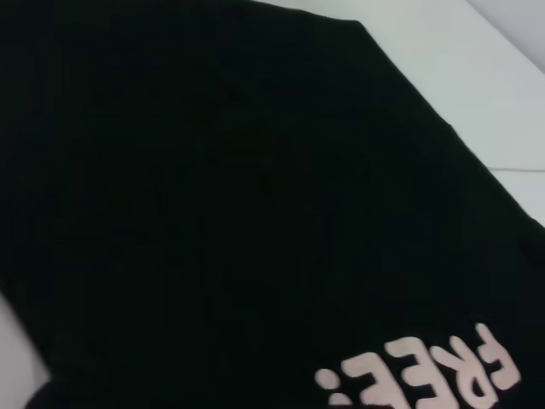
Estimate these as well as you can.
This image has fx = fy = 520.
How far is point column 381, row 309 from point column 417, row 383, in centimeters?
5.2 centimeters
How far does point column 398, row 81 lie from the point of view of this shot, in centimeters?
61.9 centimeters
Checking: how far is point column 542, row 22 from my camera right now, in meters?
0.880 meters
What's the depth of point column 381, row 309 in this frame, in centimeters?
35.3 centimeters
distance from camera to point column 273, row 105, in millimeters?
478 millimeters
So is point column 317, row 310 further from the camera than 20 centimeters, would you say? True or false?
True
